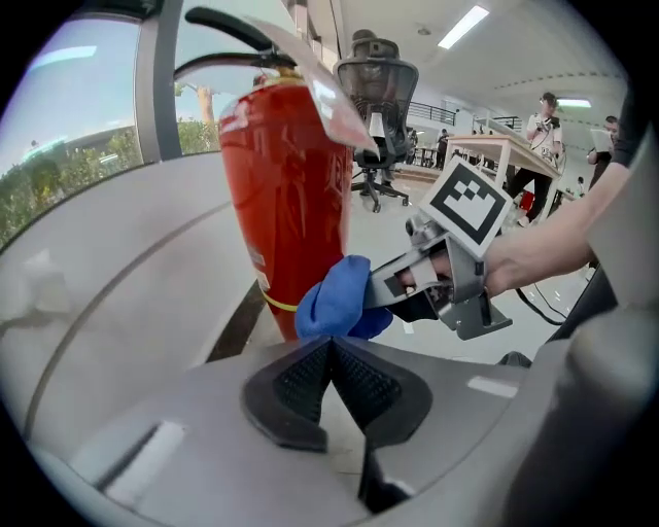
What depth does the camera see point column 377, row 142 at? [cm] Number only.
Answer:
81.5
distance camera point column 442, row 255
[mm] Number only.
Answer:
126
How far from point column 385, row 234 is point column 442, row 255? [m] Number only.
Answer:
0.692
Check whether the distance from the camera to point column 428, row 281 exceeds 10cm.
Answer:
yes
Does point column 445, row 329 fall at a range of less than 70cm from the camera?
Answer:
yes
